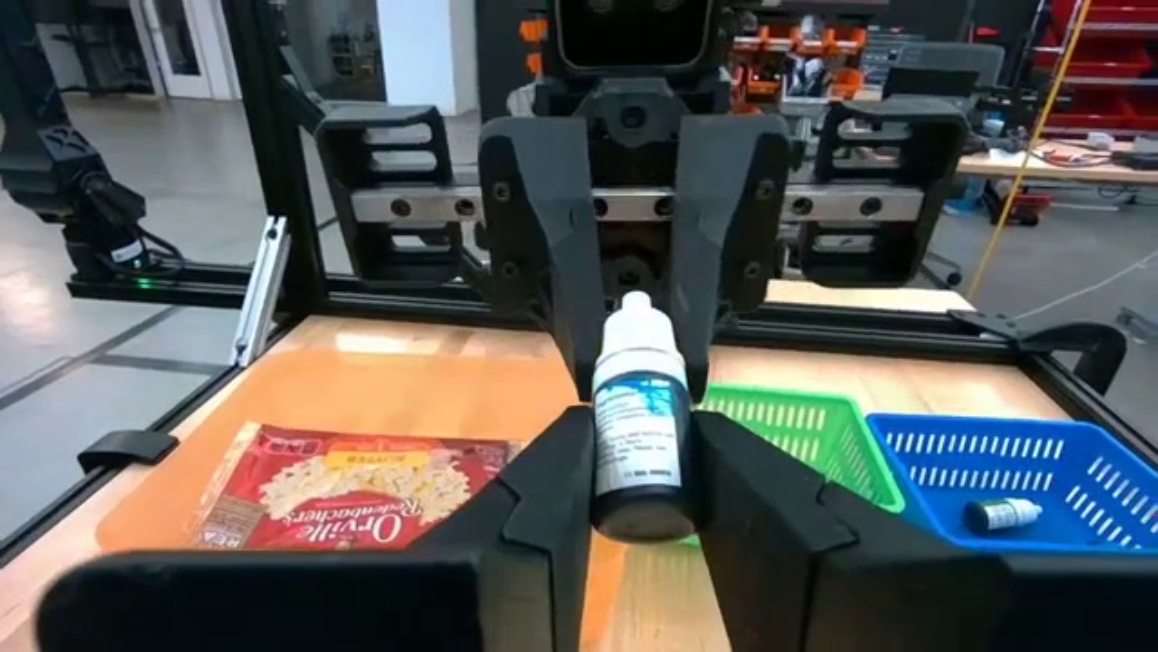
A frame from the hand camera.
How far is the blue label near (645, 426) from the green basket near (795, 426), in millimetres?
356 millimetres
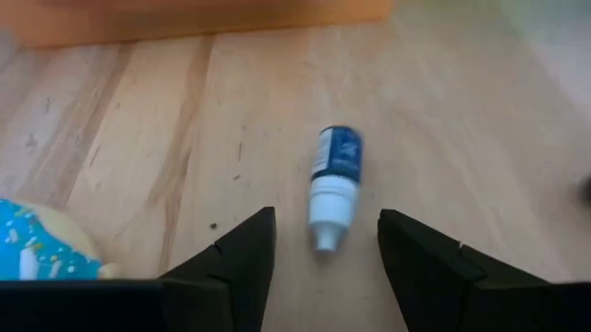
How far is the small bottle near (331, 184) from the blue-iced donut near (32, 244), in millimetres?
89 millimetres
